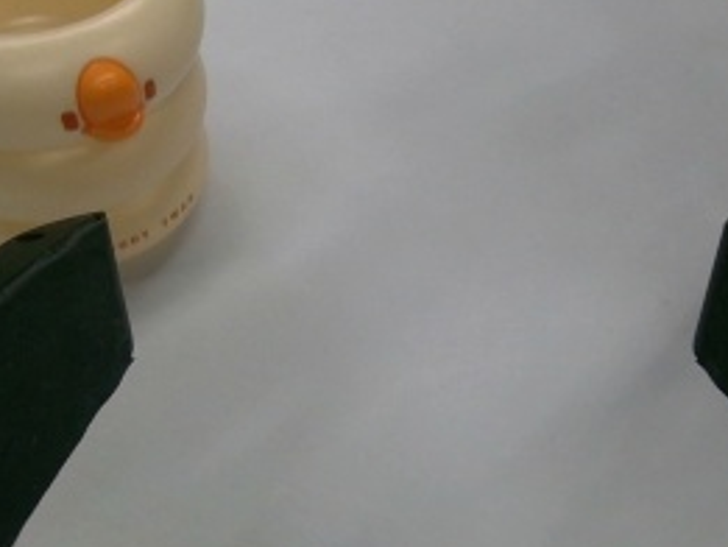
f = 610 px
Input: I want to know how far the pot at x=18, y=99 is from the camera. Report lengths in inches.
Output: 5.9 inches
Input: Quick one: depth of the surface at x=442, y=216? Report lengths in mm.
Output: 275 millimeters
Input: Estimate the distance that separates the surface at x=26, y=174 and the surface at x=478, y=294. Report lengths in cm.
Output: 17.0 centimeters
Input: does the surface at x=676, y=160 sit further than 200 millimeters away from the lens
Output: yep
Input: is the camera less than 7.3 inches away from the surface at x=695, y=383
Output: nope
